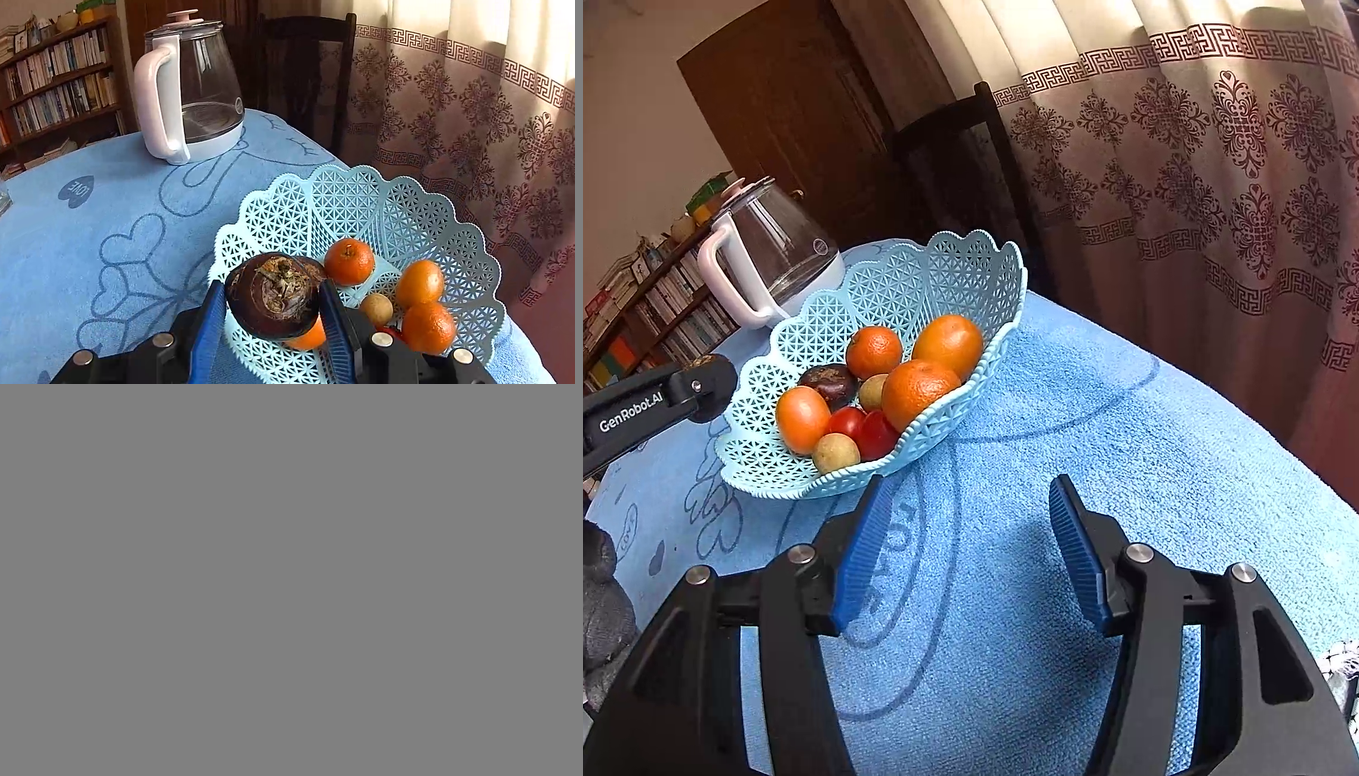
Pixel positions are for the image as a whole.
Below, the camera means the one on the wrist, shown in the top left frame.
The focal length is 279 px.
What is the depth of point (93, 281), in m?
0.217
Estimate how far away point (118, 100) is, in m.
1.328
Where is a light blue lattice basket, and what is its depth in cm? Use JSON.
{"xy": [434, 215], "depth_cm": 22.6}
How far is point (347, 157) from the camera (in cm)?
109.3
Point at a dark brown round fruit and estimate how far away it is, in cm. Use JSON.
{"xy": [275, 295], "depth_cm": 10.9}
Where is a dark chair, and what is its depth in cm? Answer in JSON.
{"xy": [305, 71], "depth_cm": 99.3}
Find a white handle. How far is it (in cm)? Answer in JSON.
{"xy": [148, 99], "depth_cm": 25.5}
